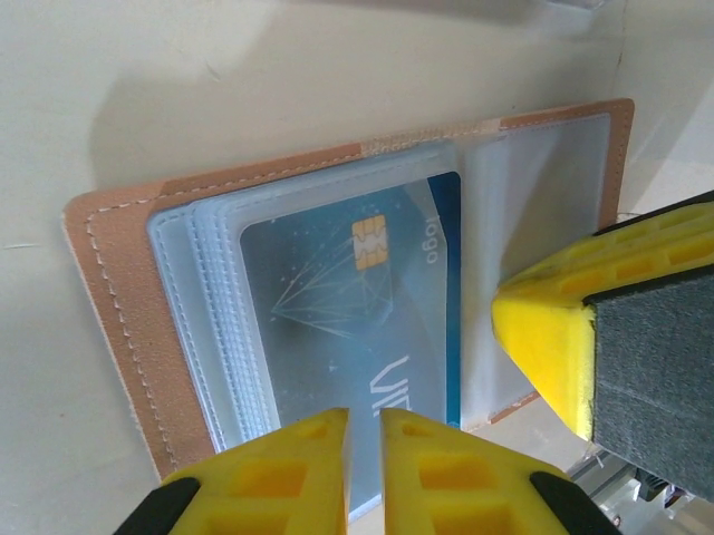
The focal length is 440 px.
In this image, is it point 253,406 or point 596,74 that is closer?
point 253,406

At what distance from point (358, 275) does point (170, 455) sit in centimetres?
5.8

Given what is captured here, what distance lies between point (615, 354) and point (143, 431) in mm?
103

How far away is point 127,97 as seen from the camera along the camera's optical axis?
74mm

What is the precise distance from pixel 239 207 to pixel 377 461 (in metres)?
0.079

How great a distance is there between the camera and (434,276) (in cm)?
10.8

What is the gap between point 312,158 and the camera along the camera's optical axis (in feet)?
0.305

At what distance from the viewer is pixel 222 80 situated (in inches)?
3.18

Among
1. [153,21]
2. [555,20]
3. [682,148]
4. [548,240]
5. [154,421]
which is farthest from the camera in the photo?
[682,148]

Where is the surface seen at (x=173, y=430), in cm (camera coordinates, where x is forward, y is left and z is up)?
(9.6, 4.1, -3.6)

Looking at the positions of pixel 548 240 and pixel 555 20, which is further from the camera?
pixel 548 240

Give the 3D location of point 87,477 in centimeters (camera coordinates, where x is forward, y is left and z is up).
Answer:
(9.0, 5.6, -4.4)

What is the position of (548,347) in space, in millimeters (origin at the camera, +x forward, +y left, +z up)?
(109, -48, -20)

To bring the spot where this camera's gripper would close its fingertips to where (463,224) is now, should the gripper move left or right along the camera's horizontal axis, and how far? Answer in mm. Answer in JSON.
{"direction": "right", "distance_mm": 27}

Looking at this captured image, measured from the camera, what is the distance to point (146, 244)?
3.22 inches

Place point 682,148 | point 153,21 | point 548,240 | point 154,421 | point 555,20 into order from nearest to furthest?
point 153,21 < point 154,421 < point 555,20 < point 548,240 < point 682,148

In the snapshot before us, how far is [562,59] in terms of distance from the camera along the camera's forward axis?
127mm

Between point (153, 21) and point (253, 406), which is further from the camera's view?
point (253, 406)

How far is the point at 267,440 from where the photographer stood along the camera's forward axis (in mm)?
75

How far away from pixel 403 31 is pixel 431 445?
3.38 inches

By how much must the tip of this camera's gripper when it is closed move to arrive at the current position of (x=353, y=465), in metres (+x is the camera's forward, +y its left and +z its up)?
(0.019, 0.003, -0.016)

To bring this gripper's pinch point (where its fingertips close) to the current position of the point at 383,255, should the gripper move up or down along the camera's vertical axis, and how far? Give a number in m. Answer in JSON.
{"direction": "up", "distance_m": 0.037}

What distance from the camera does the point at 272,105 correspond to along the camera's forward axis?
0.286ft

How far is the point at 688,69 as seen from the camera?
0.545 feet

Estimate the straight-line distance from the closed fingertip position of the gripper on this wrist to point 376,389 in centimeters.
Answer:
1.7

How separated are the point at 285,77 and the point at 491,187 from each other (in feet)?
0.215

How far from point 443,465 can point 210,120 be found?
2.89 inches
